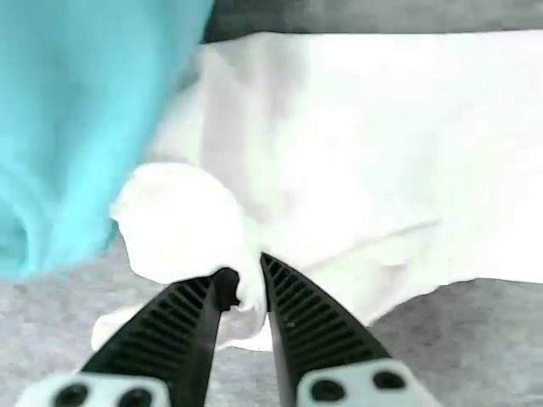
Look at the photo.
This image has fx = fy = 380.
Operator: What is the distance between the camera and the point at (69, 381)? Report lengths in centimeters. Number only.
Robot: 7.3
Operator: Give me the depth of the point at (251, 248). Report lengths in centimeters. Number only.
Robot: 12.6
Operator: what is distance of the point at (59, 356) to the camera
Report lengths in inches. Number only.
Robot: 8.3
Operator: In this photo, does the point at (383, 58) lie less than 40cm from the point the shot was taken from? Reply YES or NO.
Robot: YES
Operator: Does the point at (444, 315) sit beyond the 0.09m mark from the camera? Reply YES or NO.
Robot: YES
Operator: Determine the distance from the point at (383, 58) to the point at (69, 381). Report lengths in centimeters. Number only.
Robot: 14.3
